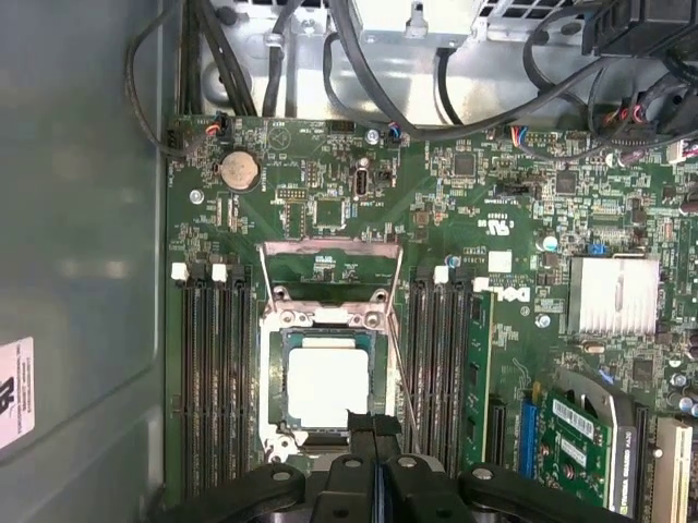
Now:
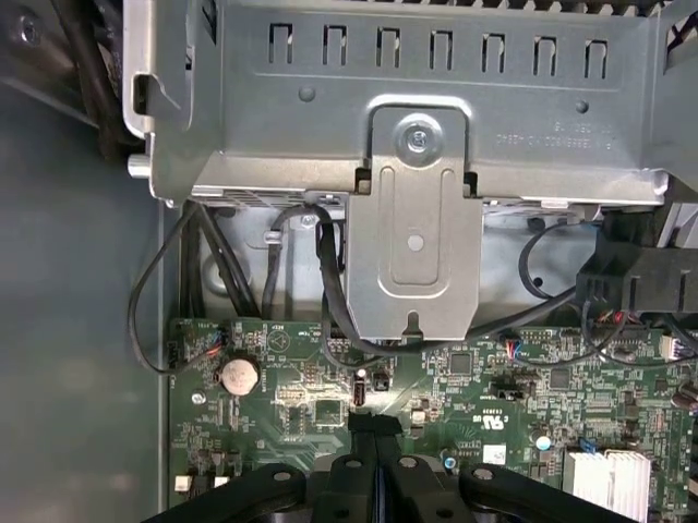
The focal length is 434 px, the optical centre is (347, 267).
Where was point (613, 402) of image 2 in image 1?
[620, 210]
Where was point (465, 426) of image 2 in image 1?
[469, 230]
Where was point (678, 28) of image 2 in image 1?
out of view
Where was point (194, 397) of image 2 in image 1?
[192, 194]
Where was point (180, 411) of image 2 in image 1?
[178, 211]
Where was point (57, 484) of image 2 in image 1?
[49, 144]
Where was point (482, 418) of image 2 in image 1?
[487, 223]
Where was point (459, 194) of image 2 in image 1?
out of view
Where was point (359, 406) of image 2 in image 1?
[361, 208]
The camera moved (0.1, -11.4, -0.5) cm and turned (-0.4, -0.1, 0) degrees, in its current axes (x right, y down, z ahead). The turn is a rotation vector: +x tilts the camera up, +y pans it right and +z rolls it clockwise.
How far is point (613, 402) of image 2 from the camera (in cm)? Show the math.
In image 1: (620, 210)
Lens distortion: small
Corrected for the turn = (620, 210) rotated by (0.4, 0.1, 0) degrees = (621, 207)
Disparity in y = 207 - 402 = -195 px
Pixels from centre = 207 - 267 = -60 px
Depth = (focal length · move down - pixels from centre · move ahead) / disparity = (434 · (-11.4) - (-60) · (-0.5)) / (-195) = (-4947.6 - 30) / (-195) = -4977.6 / (-195) = 25.5 cm
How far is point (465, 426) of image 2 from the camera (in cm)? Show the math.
In image 1: (469, 230)
Lens distortion: small
Corrected for the turn = (469, 230) rotated by (0.4, 0.1, 0) degrees = (470, 227)
Disparity in y = 227 - 426 = -199 px
Pixels from centre = 227 - 267 = -40 px
Depth = (focal length · move down - pixels from centre · move ahead) / disparity = (434 · (-11.4) - (-40) · (-0.5)) / (-199) = (-4947.6 - 20) / (-199) = -4967.6 / (-199) = 25.0 cm
